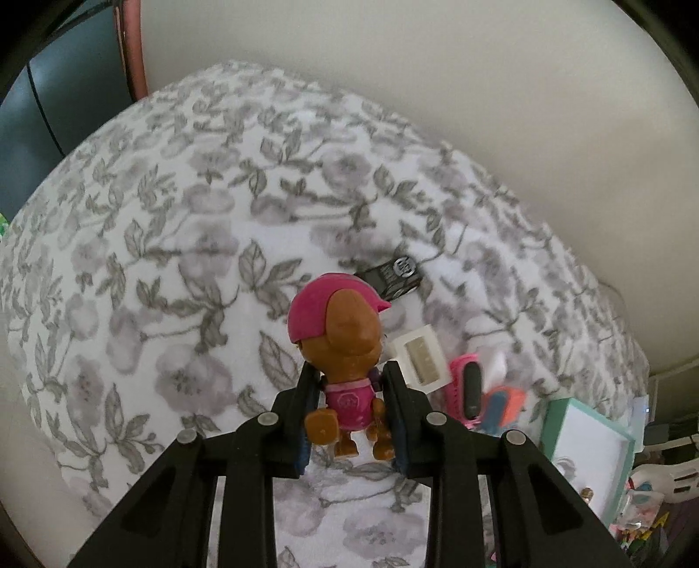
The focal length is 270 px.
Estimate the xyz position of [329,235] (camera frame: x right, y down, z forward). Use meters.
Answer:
(-0.018, -0.062, 0.251)

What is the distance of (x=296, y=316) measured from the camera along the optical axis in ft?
0.324

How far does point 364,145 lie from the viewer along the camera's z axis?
1.058 feet

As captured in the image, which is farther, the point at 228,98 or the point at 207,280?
the point at 228,98

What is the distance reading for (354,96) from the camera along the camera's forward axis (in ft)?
1.245

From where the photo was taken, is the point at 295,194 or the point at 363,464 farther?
the point at 295,194

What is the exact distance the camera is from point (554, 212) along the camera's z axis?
0.346 metres

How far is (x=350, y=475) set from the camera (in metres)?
0.180

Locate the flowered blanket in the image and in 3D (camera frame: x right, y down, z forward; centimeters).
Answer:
[153, 262], at (-19.0, -3.7, 21.0)

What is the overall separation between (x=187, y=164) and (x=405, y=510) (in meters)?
0.442

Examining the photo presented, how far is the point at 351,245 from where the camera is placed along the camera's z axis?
0.817ft

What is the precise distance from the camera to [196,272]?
0.216 meters

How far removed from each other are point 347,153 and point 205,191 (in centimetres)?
18.0

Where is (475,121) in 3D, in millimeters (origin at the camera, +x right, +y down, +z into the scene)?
(206, -289, 328)

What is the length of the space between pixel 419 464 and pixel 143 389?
0.222 m

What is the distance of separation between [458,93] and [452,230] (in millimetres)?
257

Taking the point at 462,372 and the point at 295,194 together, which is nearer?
the point at 462,372

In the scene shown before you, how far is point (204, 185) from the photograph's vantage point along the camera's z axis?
0.255 metres
